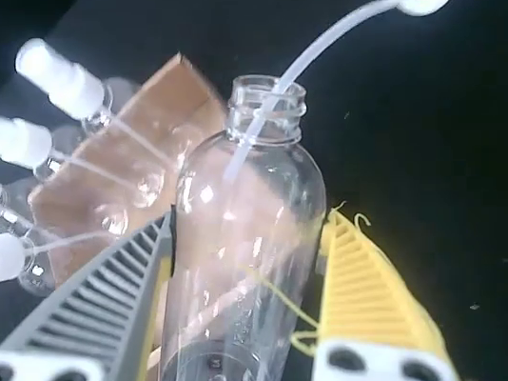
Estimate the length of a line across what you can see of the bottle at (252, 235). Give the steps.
True size ≈ 4.0 cm
Edges: (176, 228), (317, 242)
Size in the image = √((317 − 176)² + (242 − 228)²) = 142 px
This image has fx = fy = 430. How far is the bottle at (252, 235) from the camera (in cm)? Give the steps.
Distance = focal length × true size / size in the image = 430 × 4.0 / 142 = 12.1 cm
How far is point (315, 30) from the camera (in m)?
0.315
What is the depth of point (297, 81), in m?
0.310
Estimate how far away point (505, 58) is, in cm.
24.8
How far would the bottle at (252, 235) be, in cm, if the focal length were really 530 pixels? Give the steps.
Distance = focal length × true size / size in the image = 530 × 4.0 / 142 = 14.9 cm
